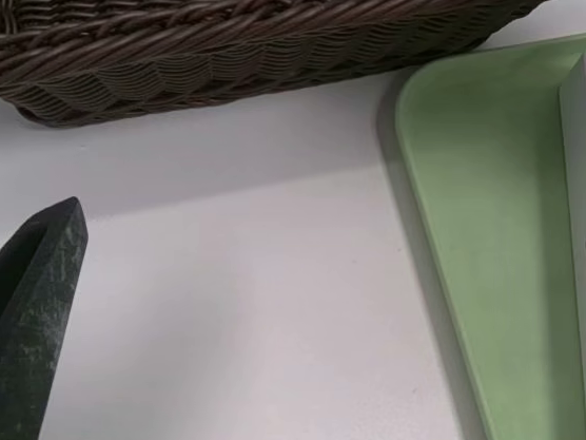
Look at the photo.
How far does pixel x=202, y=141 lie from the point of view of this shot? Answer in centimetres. about 32.8 centimetres
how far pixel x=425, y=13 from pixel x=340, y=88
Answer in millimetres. about 98 millimetres
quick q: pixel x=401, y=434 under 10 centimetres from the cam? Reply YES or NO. NO
